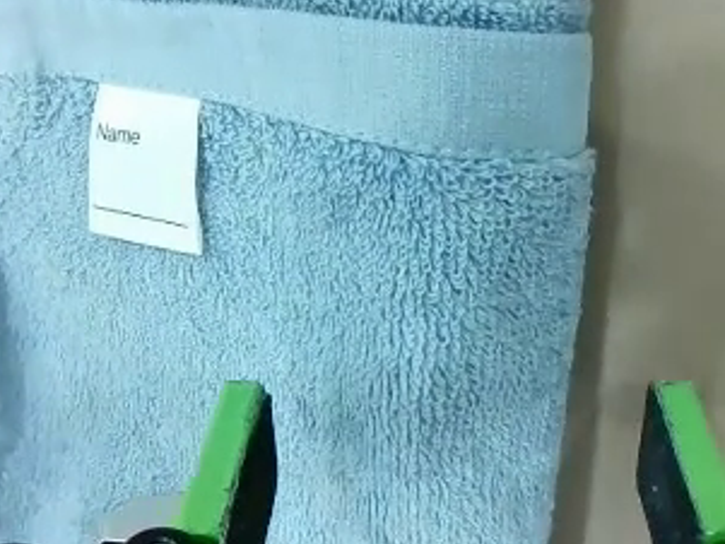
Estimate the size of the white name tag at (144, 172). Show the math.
Real size ≈ 3.1 cm
Endpoints: (144, 92), (144, 244)
Size in pixels = 244 - 92 = 152 px
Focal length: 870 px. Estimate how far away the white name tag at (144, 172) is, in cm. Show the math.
Depth = focal length · real size / size in pixels = 870 · 3.1 / 152 = 17.7 cm
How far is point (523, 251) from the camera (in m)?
0.139
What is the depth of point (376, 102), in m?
0.138
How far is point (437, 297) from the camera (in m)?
0.142
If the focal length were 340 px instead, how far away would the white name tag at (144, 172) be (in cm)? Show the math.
Depth = focal length · real size / size in pixels = 340 · 3.1 / 152 = 6.9 cm
